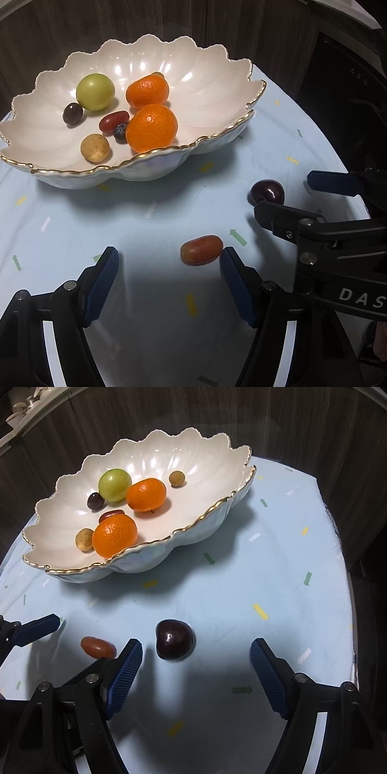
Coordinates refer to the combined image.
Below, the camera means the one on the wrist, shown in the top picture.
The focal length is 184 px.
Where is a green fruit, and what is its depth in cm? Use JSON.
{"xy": [95, 92], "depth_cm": 16.8}
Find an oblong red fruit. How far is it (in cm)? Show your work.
Pixel: (201, 249)
Opposite edges: (198, 237), (206, 264)
Apparent size = sqrt((206 - 198)^2 + (264 - 237)^2) = 28 px
Physical size: about 1.9 cm
Depth = focal length * physical size / apparent size = 184 * 1.9 / 28 = 12.5 cm
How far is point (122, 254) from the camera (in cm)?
12.7
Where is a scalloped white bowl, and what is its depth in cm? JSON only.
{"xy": [201, 69], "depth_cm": 20.2}
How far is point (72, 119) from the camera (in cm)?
17.7
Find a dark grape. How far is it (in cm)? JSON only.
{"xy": [72, 113], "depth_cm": 17.3}
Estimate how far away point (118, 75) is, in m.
0.226
